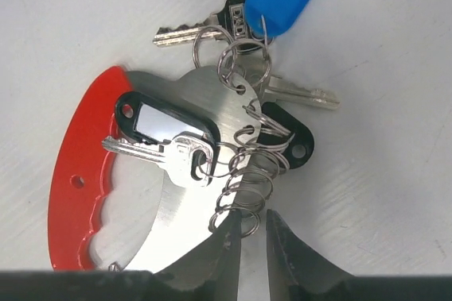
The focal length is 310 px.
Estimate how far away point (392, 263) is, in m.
0.159
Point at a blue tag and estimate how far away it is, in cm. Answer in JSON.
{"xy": [280, 5], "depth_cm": 13.2}
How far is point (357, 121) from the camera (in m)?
0.147
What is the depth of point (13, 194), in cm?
16.2
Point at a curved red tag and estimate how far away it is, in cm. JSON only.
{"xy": [80, 183], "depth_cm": 15.6}
